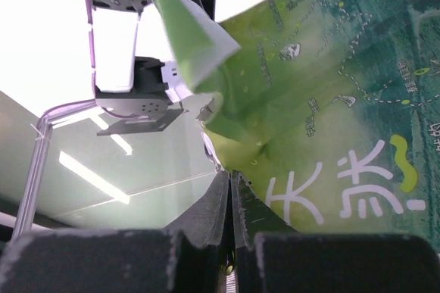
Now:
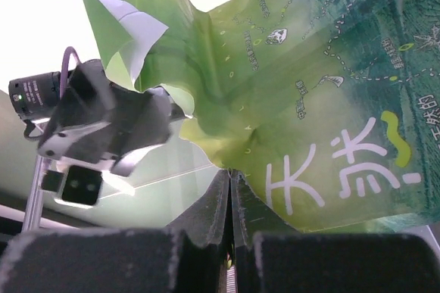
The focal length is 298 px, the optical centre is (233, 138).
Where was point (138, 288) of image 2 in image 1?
on the gripper
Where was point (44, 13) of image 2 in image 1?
[46, 12]
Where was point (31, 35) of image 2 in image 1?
[32, 34]
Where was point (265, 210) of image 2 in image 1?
on the gripper
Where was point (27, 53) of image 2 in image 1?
[27, 51]
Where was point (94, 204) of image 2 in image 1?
moved
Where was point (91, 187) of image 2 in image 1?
moved
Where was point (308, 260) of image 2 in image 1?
on the gripper
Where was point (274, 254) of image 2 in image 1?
on the gripper
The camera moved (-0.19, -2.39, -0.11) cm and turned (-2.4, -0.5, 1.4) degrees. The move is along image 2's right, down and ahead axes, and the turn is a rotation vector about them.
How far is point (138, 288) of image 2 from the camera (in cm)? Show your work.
In image 1: it moves with the camera, so can't triangulate
Depth ≈ 3.0 cm
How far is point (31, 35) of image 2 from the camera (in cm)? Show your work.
In image 1: (32, 34)
Lens distortion: small
Without the rotation = (32, 34) rotated by (2.4, 0.5, -1.4) degrees = (30, 25)
Disparity in y = 25 − 35 = -10 px
Pixels from centre = 25 − 138 = -113 px
Depth = (focal length × move down − pixels from centre × move ahead) / disparity = (298 × (-2.39) − (-113) × (-0.11)) / (-10) = (-712.22 − 12.43) / (-10) = -724.65 / (-10) = 72.5 cm
